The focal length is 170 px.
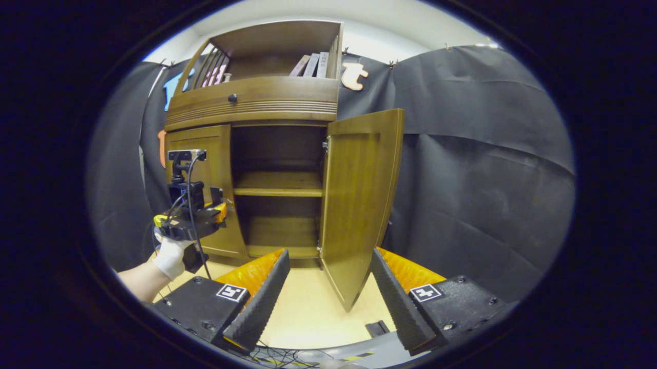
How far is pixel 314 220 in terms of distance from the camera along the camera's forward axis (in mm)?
821

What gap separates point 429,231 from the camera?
2.419 ft

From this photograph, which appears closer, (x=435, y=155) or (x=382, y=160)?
(x=382, y=160)

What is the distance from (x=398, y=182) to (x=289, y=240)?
0.824 m

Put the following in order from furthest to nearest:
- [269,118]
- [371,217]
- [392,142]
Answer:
[269,118] → [371,217] → [392,142]

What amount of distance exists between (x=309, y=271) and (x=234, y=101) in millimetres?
714

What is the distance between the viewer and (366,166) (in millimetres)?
238

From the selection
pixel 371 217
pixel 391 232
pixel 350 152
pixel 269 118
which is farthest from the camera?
pixel 391 232

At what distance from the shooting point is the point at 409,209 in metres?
0.948

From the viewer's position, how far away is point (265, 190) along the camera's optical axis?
45.3 centimetres

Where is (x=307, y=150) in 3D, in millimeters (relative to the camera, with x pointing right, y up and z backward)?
(-109, 209, -768)

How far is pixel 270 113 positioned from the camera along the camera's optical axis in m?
0.361

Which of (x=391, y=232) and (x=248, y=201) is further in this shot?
(x=391, y=232)

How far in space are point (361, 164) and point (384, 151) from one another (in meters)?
0.064

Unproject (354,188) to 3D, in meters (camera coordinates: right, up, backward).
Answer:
(0.044, 0.001, -0.282)

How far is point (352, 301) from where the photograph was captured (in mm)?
288

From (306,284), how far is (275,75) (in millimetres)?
1113

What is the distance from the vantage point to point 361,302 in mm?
425

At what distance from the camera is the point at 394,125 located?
16.7 cm

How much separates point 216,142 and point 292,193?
28.3cm

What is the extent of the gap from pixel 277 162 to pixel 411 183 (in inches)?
31.16

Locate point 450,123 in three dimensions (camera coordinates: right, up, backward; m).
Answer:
(0.589, 0.360, -0.572)
